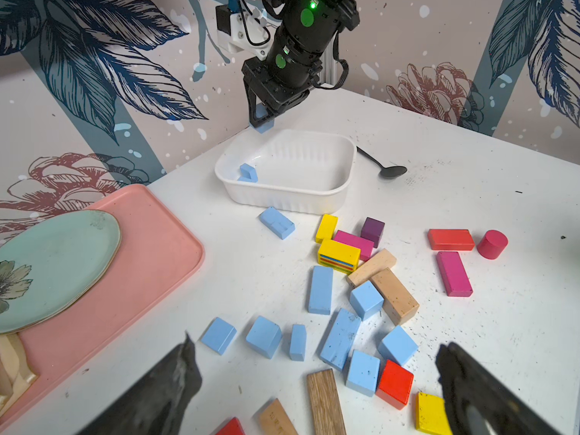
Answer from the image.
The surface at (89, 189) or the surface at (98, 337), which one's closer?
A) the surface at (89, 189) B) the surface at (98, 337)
B
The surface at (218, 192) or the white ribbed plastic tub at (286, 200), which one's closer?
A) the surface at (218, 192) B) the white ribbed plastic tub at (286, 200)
B
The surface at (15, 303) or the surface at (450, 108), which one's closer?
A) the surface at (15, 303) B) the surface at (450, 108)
A
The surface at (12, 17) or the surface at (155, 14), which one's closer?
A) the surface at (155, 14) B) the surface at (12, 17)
B
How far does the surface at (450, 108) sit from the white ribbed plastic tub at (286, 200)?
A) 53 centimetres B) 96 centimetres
A
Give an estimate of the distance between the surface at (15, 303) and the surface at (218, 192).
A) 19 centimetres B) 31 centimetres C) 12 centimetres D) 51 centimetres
B
